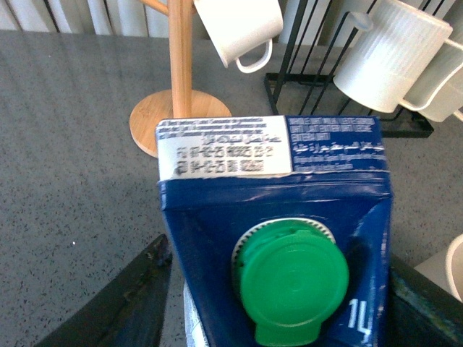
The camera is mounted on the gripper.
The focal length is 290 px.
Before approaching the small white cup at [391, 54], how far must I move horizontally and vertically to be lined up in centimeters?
right 16, up 3
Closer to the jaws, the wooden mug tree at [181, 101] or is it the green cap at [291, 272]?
green cap
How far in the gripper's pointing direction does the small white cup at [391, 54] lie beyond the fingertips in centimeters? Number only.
24
